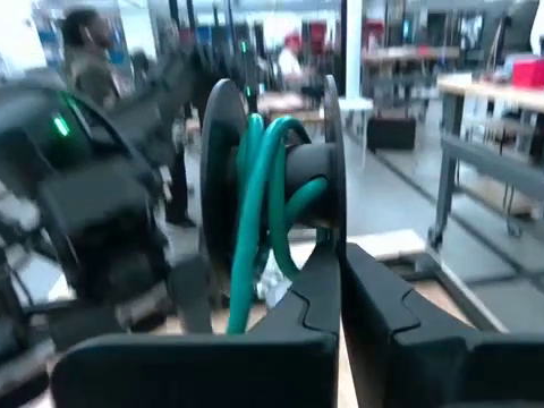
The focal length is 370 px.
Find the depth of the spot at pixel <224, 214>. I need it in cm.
12.0 cm
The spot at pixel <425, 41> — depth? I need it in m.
4.710 m
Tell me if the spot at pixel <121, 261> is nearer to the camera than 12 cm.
no
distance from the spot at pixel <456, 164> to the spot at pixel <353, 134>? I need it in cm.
269.2 cm
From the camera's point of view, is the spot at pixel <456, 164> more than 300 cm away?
no
